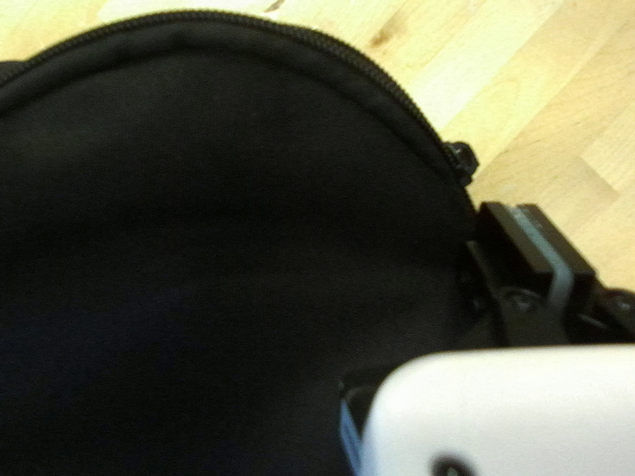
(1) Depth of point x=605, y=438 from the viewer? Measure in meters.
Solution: Roughly 0.072 m from the viewpoint.
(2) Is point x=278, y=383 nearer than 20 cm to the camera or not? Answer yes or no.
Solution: yes
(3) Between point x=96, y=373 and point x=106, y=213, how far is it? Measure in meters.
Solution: Best guess: 0.044 m.
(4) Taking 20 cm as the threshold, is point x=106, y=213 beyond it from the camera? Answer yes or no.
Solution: no
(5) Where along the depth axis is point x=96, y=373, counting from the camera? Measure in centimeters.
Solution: Point x=96, y=373 sits about 13.9 cm away.
